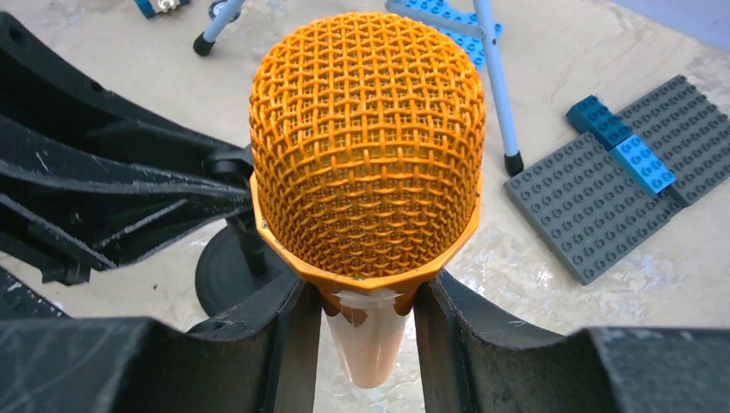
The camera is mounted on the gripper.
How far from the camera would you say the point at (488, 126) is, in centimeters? 44.0 cm
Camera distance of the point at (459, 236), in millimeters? 86 mm
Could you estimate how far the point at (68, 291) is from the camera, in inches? 13.7 in
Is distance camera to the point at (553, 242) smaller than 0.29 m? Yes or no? No
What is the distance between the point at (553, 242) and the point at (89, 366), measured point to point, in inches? 15.6 in
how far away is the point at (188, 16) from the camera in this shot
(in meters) 0.474 m
